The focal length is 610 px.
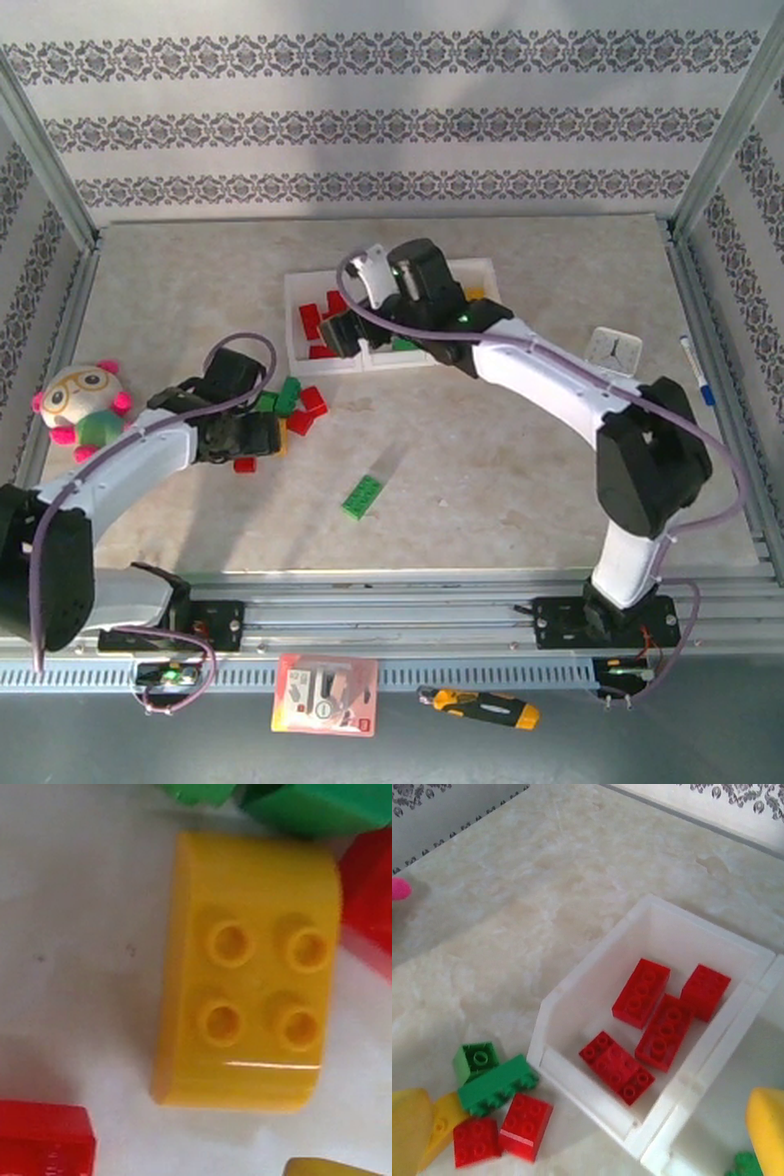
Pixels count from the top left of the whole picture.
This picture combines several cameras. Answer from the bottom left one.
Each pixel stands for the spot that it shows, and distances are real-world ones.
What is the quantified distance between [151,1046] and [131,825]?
5.2 centimetres

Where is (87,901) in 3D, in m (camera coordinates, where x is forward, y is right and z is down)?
(0.138, -0.025, -0.018)

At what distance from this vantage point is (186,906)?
0.129 metres

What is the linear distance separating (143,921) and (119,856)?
0.053ft

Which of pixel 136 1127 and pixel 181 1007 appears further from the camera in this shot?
pixel 136 1127

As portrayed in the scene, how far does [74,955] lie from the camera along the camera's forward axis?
0.139 m

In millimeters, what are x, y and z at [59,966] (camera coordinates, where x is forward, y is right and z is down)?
(138, -31, -3)

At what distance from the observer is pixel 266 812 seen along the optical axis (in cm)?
13.8

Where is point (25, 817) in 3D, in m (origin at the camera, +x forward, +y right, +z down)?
(0.132, -0.038, -0.036)

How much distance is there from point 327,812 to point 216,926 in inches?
1.18

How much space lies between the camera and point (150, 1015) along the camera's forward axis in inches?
5.72

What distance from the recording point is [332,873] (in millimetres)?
135

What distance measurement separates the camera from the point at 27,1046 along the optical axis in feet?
0.454

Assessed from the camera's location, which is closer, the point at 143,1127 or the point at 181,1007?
the point at 181,1007

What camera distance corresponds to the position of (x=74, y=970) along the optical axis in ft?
0.457

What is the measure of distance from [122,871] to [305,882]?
0.040m

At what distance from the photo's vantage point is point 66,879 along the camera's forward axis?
136 mm

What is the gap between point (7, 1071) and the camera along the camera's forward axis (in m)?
0.138
